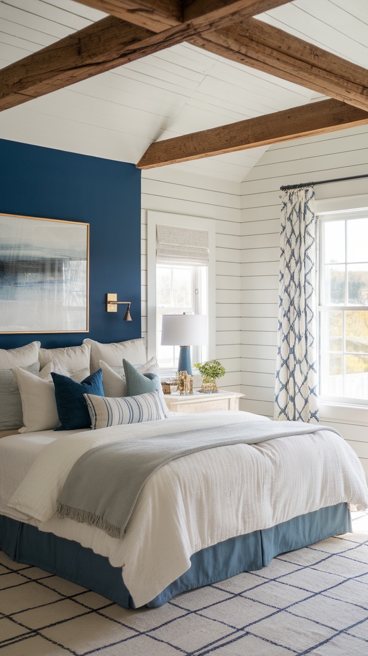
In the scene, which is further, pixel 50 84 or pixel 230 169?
pixel 230 169

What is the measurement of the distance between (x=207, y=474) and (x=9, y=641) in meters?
1.13

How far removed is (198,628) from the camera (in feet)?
9.28

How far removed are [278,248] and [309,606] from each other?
12.1 ft

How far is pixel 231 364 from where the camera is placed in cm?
636

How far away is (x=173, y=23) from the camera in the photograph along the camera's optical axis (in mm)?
2413

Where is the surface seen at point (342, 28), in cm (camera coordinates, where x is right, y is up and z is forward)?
(111, 211, 458)

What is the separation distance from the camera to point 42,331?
472 centimetres

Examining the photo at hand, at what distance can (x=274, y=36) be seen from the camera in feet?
9.34

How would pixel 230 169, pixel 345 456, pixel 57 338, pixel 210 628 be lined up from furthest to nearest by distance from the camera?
pixel 230 169
pixel 57 338
pixel 345 456
pixel 210 628

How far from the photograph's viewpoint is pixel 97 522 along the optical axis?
305cm

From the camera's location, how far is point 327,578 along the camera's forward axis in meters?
3.41

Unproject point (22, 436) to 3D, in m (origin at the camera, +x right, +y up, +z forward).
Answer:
(-0.96, -0.65, 3.89)

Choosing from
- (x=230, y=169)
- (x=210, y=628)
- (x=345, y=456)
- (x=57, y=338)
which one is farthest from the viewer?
(x=230, y=169)

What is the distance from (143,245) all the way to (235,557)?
290cm

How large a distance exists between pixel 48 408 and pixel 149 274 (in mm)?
1839

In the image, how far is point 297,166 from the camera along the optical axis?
5.89 metres

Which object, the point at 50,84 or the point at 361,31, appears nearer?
the point at 50,84

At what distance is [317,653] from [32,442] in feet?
6.28

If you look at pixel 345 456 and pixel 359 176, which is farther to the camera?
pixel 359 176

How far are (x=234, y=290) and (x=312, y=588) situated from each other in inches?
140

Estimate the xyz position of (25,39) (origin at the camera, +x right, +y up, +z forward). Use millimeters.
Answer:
(-960, 1750, 3947)

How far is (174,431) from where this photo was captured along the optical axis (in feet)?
12.3
